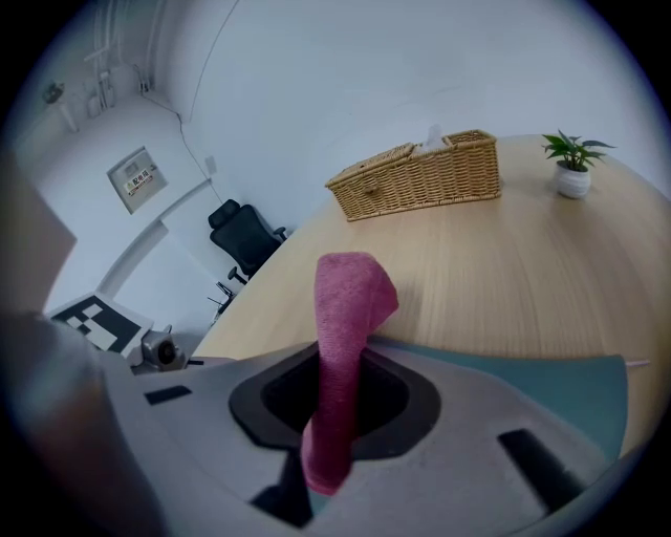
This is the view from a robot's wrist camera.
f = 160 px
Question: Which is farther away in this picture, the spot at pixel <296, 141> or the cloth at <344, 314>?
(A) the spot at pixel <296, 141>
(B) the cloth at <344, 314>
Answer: A

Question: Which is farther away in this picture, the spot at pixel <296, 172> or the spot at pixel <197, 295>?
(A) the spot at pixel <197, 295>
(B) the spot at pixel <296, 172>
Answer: A

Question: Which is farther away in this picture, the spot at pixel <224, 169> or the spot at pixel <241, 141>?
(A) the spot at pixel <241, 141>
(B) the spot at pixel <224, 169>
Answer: B

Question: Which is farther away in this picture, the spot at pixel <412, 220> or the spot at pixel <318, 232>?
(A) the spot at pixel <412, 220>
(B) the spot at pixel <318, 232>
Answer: B

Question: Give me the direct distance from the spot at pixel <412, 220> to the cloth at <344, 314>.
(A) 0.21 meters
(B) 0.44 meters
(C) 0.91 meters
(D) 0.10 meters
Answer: A

